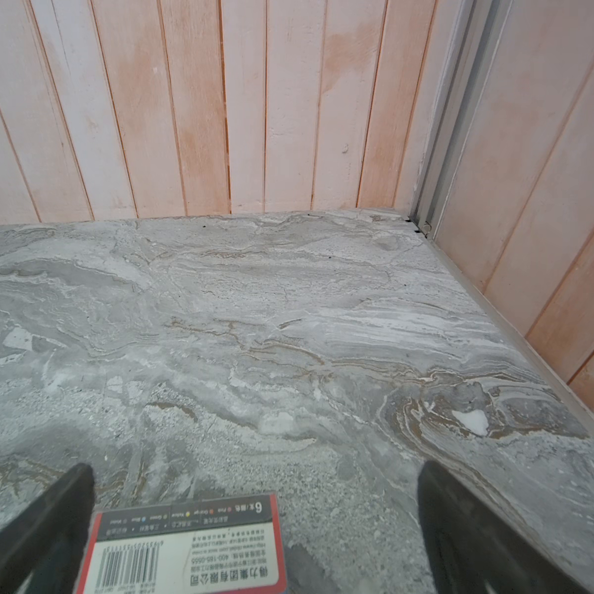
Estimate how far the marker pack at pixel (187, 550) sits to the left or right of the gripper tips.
3.0 cm to the left
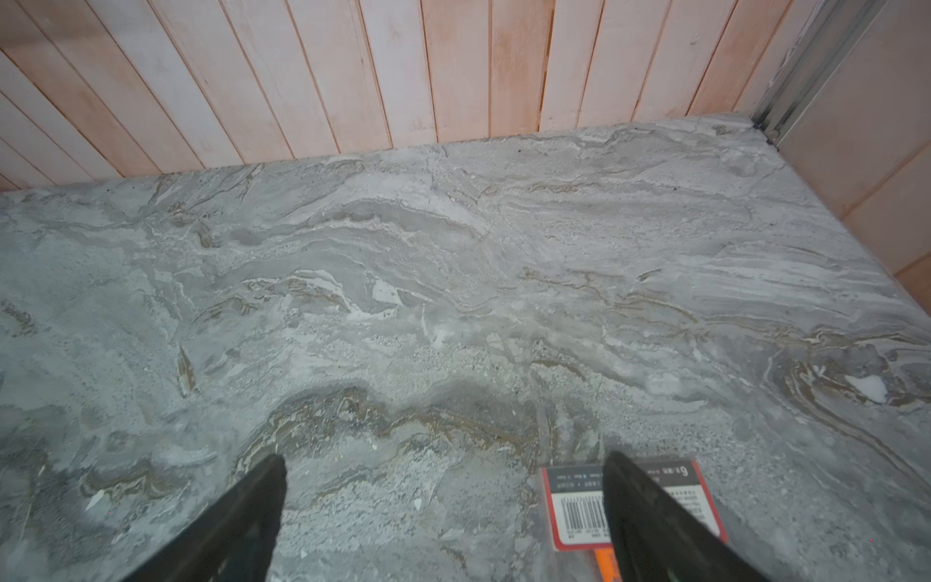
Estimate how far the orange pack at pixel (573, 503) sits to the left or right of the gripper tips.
7.9 cm to the right
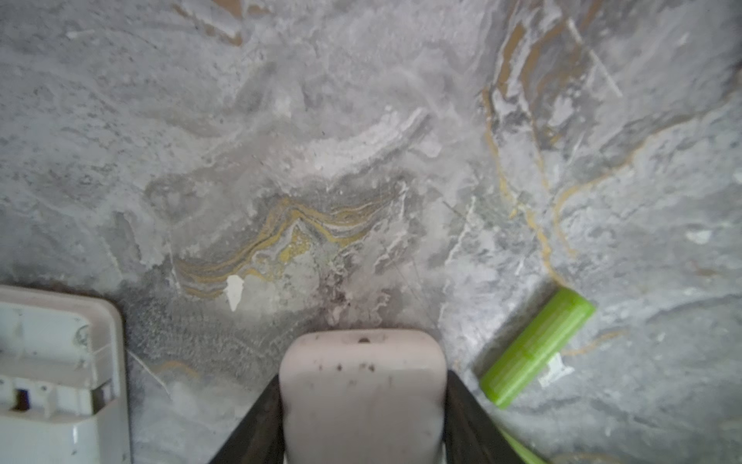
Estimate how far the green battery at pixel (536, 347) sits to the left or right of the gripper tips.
5.7 cm to the right
